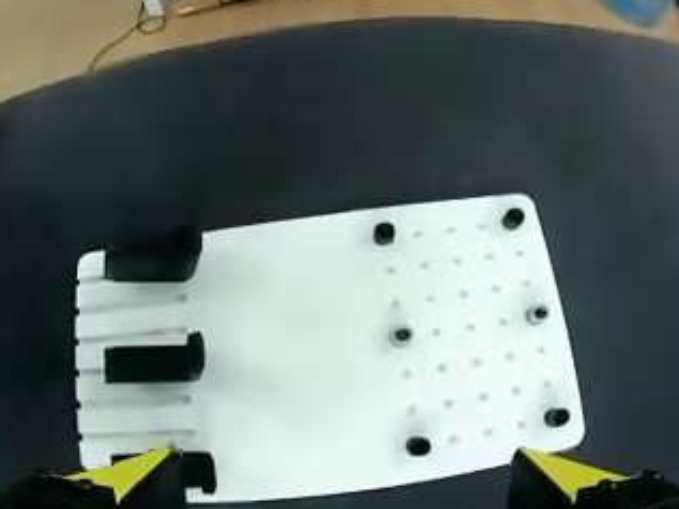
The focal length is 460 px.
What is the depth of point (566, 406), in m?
0.23
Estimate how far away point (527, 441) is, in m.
0.23
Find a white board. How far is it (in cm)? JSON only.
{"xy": [310, 402], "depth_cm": 23.7}
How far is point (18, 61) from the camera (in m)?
1.33
